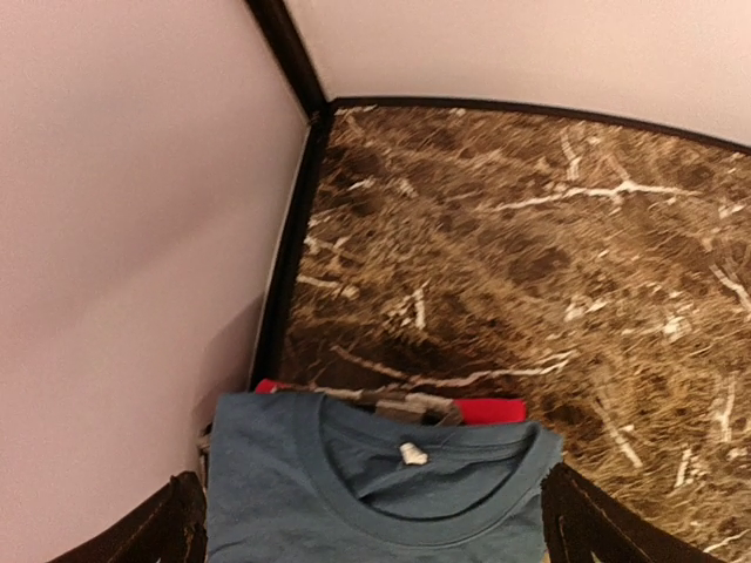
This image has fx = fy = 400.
[request] Looking at the image, how far left or right of the fingertips is the tee seen at column 317, row 481?
[reply] 3.7 cm to the left
[request] How far does the arm still need to advance before the fingertips are even with the tee seen at column 317, row 481?
[reply] 11.6 cm
